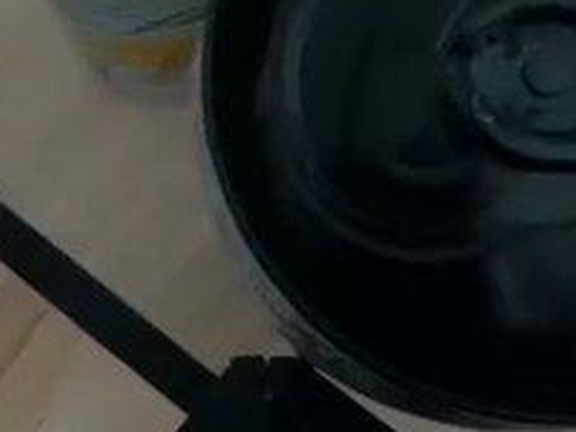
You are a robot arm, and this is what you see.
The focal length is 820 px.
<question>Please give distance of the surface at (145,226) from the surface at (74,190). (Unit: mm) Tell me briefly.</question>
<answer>Between the surface at (145,226) and the surface at (74,190), the distance is 22 millimetres.</answer>
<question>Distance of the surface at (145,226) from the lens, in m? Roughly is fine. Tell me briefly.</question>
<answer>The distance from the camera to the surface at (145,226) is 0.22 metres.</answer>
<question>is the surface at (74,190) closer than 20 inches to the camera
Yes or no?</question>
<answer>Yes</answer>
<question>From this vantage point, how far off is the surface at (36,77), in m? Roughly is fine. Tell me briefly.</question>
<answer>Looking through the camera, the surface at (36,77) is about 0.22 metres away.</answer>
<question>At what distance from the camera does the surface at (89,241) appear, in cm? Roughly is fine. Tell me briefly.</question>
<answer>From the viewpoint of this photo, the surface at (89,241) is 22 centimetres away.</answer>
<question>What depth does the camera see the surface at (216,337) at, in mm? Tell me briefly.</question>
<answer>The surface at (216,337) is at a depth of 214 millimetres.</answer>
